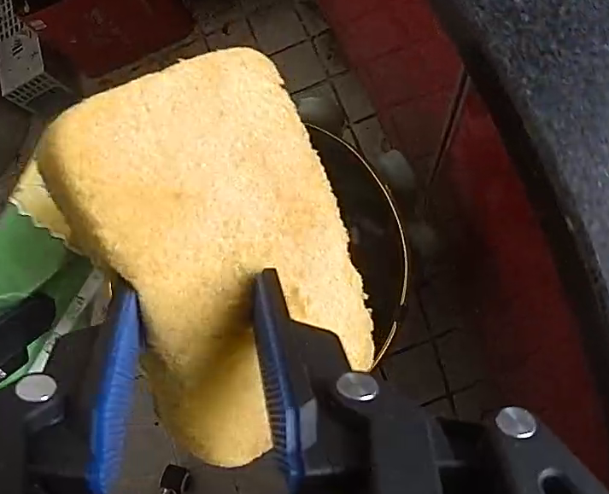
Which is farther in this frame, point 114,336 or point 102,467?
point 114,336

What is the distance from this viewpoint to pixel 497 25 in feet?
0.409

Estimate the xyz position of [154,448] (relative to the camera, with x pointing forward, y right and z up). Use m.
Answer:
(0.898, -0.259, -0.382)

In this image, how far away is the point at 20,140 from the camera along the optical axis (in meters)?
1.002

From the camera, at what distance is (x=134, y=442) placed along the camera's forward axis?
90.4 centimetres

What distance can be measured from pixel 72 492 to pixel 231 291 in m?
0.065

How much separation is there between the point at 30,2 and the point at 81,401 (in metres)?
0.918

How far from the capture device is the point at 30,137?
1.013 metres

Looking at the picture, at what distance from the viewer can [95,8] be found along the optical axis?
788mm

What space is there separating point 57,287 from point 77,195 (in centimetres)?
9.1

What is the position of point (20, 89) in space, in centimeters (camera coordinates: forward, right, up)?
(88.4, -55.0, 30.1)

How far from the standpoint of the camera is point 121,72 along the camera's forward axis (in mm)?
1003

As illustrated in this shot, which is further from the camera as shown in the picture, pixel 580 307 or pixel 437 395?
pixel 437 395

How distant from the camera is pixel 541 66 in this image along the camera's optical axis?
0.122 meters

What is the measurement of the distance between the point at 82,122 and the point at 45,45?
969 mm

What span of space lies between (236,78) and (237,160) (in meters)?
0.023

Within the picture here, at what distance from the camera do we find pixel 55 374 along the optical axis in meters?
0.085

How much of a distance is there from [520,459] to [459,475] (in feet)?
0.036

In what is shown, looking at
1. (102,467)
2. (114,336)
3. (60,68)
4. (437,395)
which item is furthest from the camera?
(60,68)

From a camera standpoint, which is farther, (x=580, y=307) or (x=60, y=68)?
(x=60, y=68)

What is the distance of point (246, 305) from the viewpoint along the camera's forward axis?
12.5 cm

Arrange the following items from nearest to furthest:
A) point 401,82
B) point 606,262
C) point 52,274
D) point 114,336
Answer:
point 114,336 < point 606,262 < point 52,274 < point 401,82

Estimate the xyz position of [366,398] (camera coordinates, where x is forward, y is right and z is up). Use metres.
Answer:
(0.082, 0.011, -0.024)
